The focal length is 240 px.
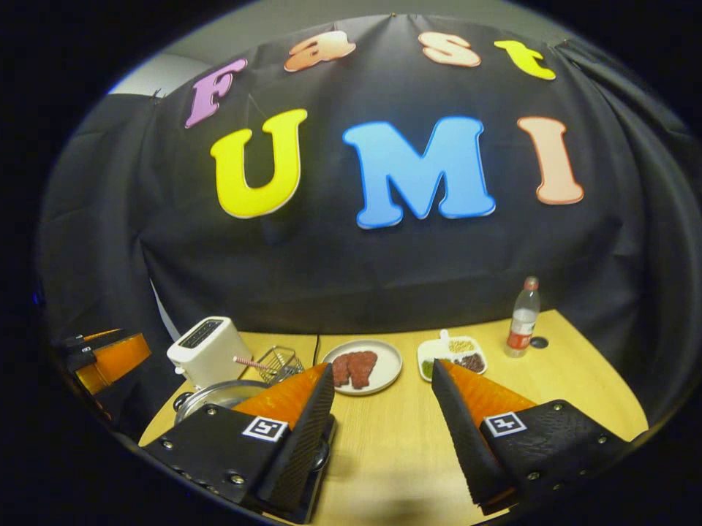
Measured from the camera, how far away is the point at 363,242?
576 mm

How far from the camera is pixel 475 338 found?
1.762ft

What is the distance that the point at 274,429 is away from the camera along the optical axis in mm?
65

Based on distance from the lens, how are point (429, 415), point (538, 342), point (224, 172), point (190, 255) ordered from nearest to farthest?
point (429, 415) < point (538, 342) < point (224, 172) < point (190, 255)

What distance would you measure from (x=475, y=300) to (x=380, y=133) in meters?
0.556

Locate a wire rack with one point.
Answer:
(279, 361)

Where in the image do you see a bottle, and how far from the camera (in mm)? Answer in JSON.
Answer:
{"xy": [522, 318], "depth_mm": 391}

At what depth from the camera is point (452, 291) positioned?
57.6cm

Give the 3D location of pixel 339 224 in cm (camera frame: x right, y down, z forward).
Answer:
(-2.9, -10.8, 57.2)

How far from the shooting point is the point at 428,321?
0.624 metres

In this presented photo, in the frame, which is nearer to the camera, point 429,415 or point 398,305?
point 429,415

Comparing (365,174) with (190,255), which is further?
(190,255)

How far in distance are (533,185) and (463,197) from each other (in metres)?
0.207

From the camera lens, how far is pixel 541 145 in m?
0.382

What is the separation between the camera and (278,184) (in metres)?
0.561

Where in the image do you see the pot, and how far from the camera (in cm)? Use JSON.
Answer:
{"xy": [216, 394], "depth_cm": 35.3}

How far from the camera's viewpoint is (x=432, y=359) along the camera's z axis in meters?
0.495

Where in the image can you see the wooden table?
(567, 394)

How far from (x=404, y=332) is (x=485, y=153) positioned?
602 mm

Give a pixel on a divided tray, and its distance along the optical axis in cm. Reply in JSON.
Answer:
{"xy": [454, 354], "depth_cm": 48.7}

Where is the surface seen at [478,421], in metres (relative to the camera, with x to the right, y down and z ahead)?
(0.050, 0.074, 0.064)

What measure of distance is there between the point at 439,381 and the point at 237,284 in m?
0.722

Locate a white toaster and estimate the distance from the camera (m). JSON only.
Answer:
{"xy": [205, 351], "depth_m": 0.438}
